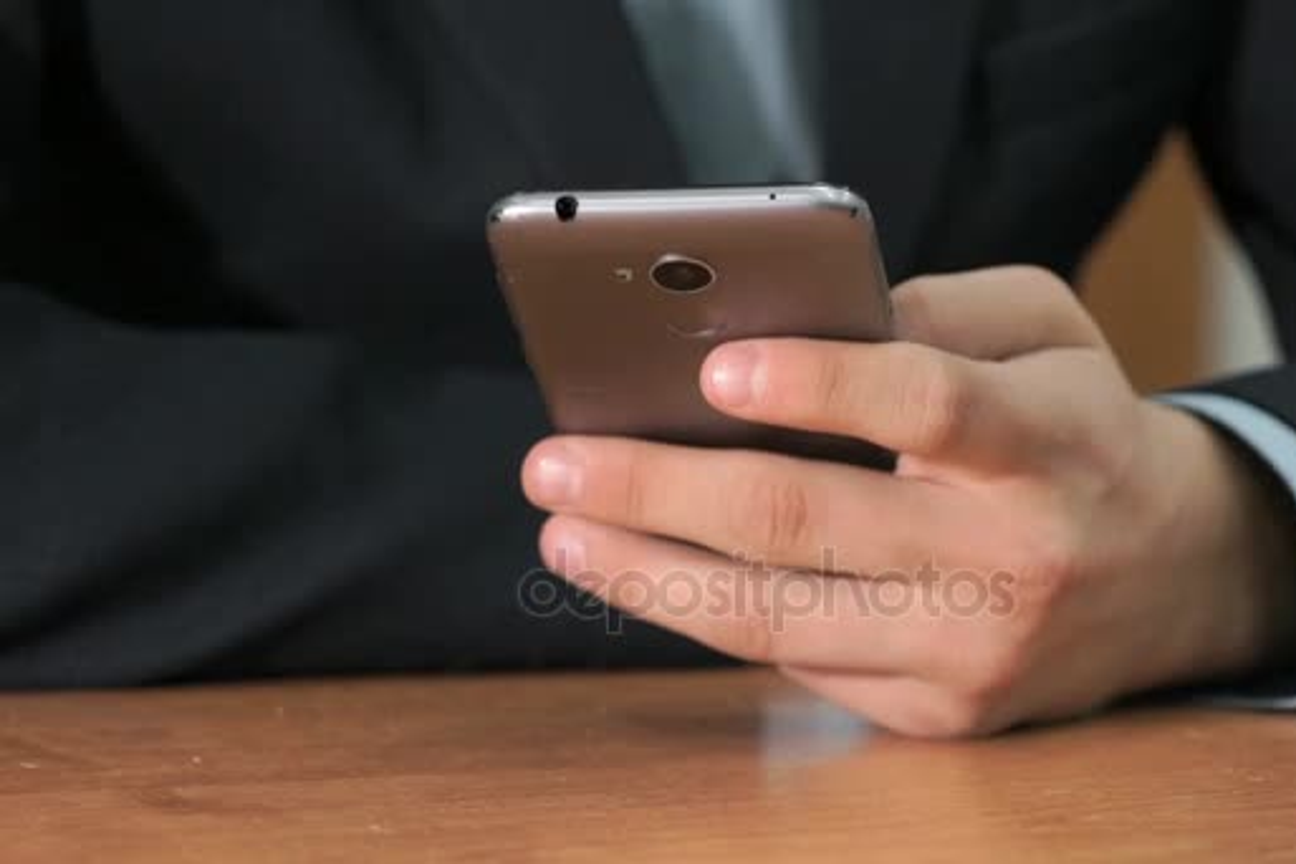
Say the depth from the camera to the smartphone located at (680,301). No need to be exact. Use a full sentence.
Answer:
The smartphone located at (680,301) sits 498 mm from the camera.
